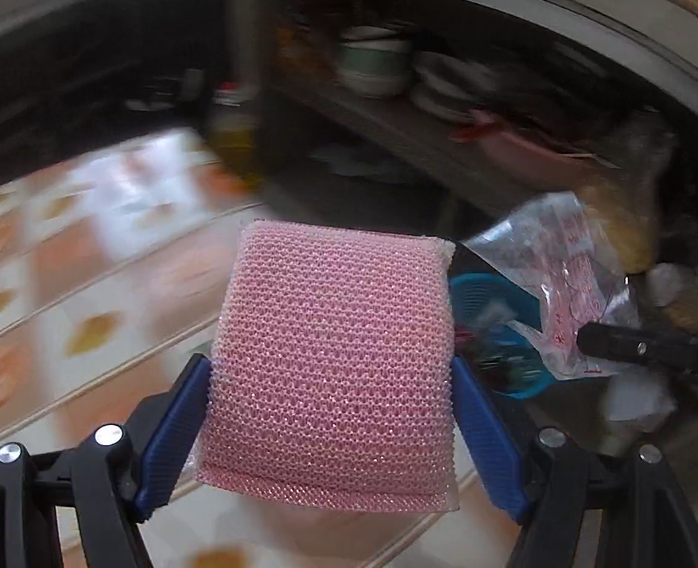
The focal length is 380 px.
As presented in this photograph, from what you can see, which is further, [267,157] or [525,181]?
[267,157]

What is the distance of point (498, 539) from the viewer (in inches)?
6.75

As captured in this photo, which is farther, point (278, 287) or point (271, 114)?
point (271, 114)

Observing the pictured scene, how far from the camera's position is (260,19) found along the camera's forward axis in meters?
0.76

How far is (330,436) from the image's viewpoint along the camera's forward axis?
11.4 cm

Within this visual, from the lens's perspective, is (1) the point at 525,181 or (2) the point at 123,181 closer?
(2) the point at 123,181

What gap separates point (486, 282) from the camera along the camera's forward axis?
64.5 cm

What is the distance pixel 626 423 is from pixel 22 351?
0.91 metres

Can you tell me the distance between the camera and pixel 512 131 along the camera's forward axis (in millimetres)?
539

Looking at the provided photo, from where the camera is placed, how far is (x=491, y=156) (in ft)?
2.02

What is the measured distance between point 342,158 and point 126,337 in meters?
1.03

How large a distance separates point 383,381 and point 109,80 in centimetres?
140.3

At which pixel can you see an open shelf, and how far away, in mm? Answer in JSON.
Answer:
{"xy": [404, 125], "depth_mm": 705}

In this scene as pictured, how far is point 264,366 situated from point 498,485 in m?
0.08

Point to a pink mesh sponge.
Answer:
(332, 362)

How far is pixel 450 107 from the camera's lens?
69.6 cm

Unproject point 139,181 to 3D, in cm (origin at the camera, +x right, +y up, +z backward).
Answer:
(-22.9, 11.1, -35.5)

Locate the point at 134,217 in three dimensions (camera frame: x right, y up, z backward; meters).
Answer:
(-0.208, 0.063, -0.319)

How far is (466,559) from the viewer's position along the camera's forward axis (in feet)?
0.54
